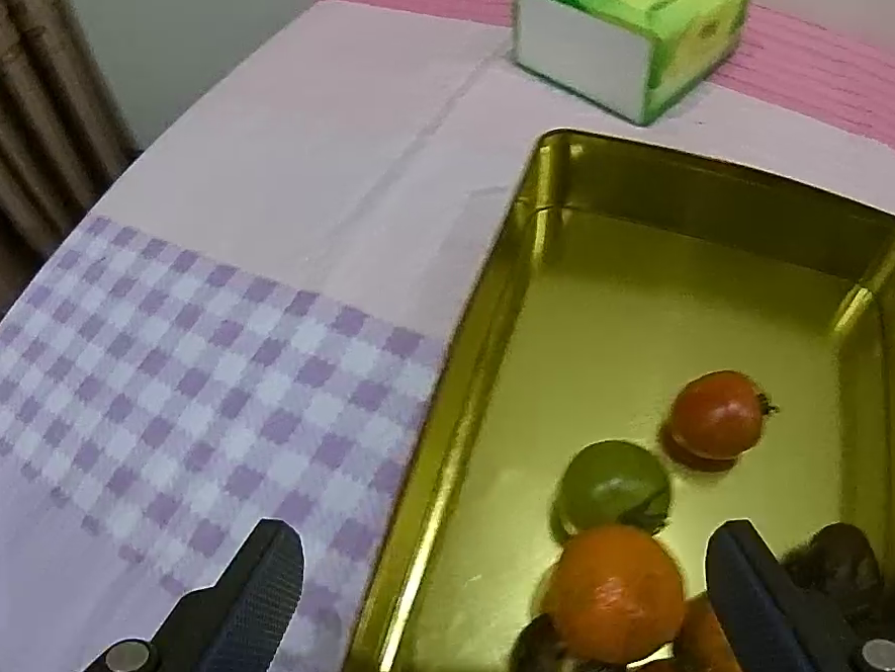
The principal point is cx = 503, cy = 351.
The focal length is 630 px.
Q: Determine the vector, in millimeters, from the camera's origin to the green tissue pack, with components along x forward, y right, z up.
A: (284, 68, 175)
